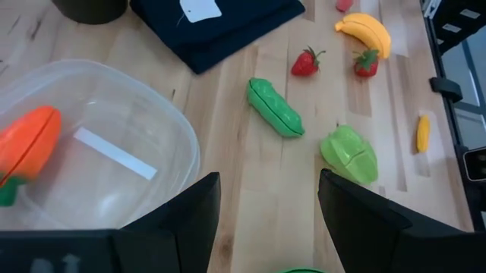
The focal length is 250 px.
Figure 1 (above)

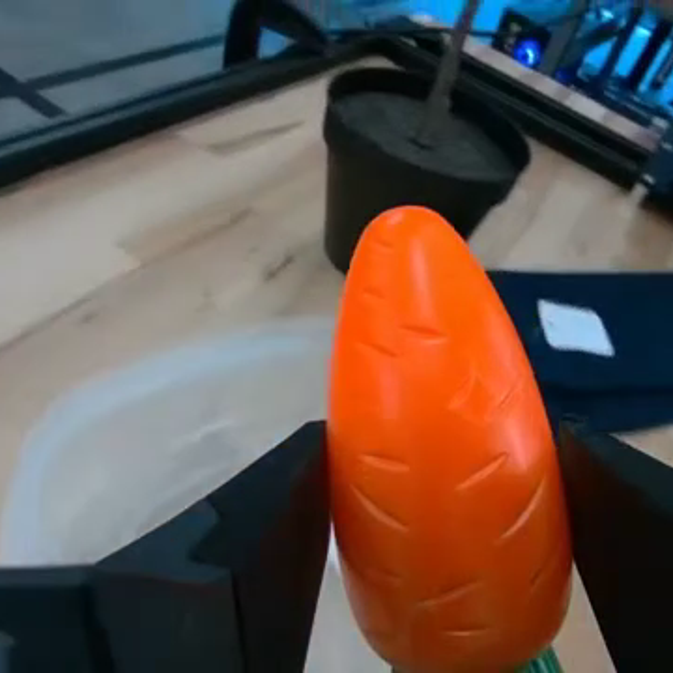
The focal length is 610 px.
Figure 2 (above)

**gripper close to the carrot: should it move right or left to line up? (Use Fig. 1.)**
left

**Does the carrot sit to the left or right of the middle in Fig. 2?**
right

